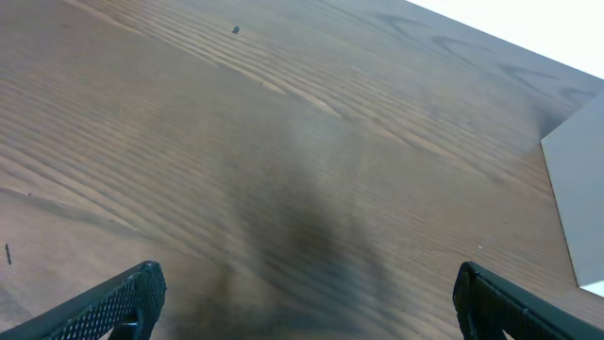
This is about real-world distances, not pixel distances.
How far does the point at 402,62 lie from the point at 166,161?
31.5 centimetres

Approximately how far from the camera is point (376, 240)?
0.237m

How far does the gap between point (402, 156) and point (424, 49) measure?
222 mm

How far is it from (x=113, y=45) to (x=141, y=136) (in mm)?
122

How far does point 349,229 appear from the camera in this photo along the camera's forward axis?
0.778 ft

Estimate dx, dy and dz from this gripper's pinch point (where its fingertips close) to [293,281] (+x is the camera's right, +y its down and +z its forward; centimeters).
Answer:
(-0.6, 4.1, 11.0)

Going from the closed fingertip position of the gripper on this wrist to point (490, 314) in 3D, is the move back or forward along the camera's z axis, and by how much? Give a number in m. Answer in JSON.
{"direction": "back", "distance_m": 0.022}

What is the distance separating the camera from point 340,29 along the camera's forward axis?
0.414m

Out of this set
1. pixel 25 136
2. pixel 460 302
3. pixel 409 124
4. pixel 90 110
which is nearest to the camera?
pixel 460 302

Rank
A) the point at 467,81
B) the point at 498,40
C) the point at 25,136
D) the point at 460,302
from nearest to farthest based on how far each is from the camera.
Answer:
the point at 460,302 → the point at 25,136 → the point at 467,81 → the point at 498,40

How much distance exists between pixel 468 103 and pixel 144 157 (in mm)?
364

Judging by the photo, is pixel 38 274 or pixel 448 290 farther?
pixel 448 290

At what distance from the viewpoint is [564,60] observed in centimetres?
51.5

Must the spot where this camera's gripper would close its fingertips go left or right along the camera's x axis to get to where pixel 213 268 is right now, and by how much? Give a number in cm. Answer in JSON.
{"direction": "left", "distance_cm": 5.7}

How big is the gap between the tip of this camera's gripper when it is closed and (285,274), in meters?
0.117

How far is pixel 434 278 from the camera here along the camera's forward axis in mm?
230

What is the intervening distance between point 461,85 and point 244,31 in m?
0.283

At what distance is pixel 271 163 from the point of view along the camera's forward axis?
257 mm

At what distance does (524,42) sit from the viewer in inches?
20.23

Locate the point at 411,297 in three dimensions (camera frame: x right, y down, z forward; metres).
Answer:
(0.077, 0.090, 0.217)

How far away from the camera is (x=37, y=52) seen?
269 millimetres

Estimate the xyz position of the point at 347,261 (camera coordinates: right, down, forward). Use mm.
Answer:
(32, 66, 222)

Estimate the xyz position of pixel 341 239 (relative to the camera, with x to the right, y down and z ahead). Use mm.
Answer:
(28, 52, 231)

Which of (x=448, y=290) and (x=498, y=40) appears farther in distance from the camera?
(x=498, y=40)

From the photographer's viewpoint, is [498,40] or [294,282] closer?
[294,282]

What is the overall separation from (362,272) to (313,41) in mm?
287

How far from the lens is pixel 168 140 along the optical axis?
0.247 metres
